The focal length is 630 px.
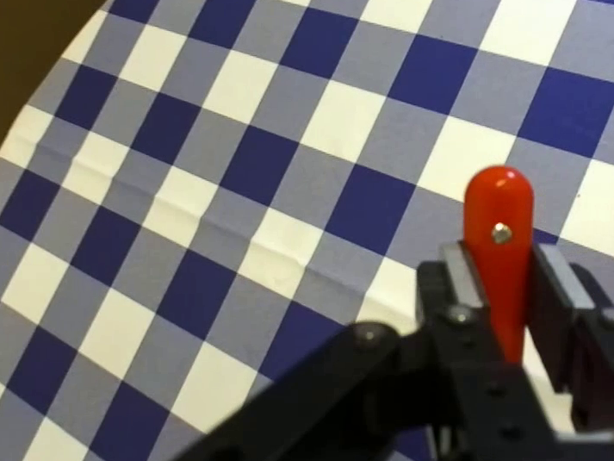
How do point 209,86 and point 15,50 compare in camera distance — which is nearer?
point 209,86

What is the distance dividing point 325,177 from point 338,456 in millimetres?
279

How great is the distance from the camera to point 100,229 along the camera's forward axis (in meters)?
0.451

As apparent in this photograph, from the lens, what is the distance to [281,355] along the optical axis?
1.191 ft

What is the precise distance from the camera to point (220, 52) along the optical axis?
44.5 cm

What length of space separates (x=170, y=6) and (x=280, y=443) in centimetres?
44.3

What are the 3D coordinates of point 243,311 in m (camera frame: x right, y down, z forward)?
(-0.037, 0.048, 0.382)

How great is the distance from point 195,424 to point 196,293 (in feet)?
0.253

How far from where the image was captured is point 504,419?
0.292 feet

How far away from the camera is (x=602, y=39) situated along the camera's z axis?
12.75 inches

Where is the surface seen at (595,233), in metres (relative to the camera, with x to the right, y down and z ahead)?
(0.143, 0.001, 0.301)

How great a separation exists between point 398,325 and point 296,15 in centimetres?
22.0

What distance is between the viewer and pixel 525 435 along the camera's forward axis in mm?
85

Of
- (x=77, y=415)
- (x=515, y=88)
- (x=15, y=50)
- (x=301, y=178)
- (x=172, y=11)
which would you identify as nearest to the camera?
(x=515, y=88)

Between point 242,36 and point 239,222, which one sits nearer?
point 239,222

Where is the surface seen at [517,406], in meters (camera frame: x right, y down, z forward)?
(0.031, 0.026, 0.091)

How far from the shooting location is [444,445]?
11.5 cm

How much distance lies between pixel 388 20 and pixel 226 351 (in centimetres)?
22.5

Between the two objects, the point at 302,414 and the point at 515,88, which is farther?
the point at 515,88

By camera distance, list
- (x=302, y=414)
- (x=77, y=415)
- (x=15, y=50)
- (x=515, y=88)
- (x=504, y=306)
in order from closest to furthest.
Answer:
1. (x=302, y=414)
2. (x=504, y=306)
3. (x=515, y=88)
4. (x=77, y=415)
5. (x=15, y=50)

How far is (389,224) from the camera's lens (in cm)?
35.3

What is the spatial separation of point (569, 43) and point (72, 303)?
0.353 metres

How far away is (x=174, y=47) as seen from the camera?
0.466 metres
